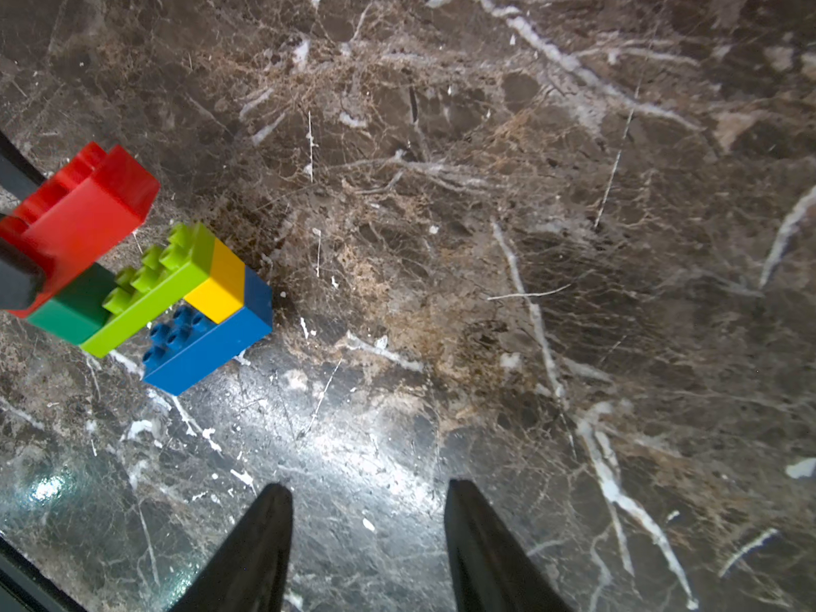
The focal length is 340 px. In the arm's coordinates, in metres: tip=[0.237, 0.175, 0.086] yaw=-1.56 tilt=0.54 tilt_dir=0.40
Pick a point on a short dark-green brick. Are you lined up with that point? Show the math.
Short dark-green brick: at (71, 312)
Going straight down, the gripper lands at: (406, 419)
Gap right in the image ≈ -0.119 m
Gap up in the image ≈ 0.048 m
Image right, in the arm's axes = (cos(yaw), sin(yaw)) = (cos(-1.56), sin(-1.56)) = (0.011, -1.000)
Image up, in the arm's axes = (-sin(yaw), cos(yaw)) = (1.000, 0.011)
Move = gap right · image right + gap up · image up = -0.119 · (0.011, -1.000) + 0.048 · (1.000, 0.011) = (0.047, 0.120) m
Target = tip + move = (0.237, 0.175) + (0.047, 0.120) = (0.284, 0.295) m
Distance to move = √(0.047² + 0.120²) = 0.129 m
Lined up (within 0.02 m)? 0.129 ≥ 0.02, so no
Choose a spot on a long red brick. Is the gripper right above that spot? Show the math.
Long red brick: at (87, 212)
Going straight down, the gripper lands at: (406, 419)
Gap right in the image ≈ -0.096 m
Gap up in the image ≈ 0.079 m
Image right, in the arm's axes = (cos(yaw), sin(yaw)) = (cos(-1.56), sin(-1.56)) = (0.011, -1.000)
Image up, in the arm's axes = (-sin(yaw), cos(yaw)) = (1.000, 0.011)
Move = gap right · image right + gap up · image up = -0.096 · (0.011, -1.000) + 0.079 · (1.000, 0.011) = (0.078, 0.097) m
Target = tip + move = (0.237, 0.175) + (0.078, 0.097) = (0.315, 0.272) m
Distance to move = √(0.078² + 0.097²) = 0.124 m
Lined up (within 0.02 m)? 0.124 ≥ 0.02, so no
